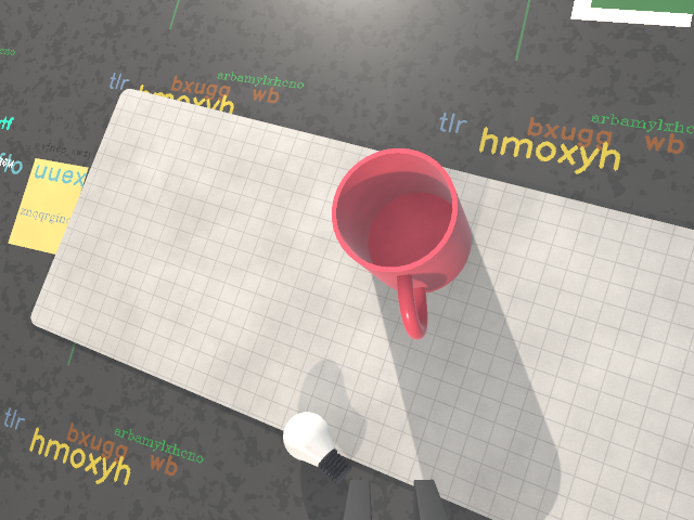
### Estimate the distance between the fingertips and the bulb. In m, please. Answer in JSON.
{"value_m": 0.277}

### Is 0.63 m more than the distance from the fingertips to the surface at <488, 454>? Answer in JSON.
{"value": true}

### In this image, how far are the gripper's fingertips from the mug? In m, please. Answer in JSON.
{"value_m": 0.321}

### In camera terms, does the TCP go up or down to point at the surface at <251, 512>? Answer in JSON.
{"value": "down"}

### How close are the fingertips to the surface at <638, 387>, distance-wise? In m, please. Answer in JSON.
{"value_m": 0.303}

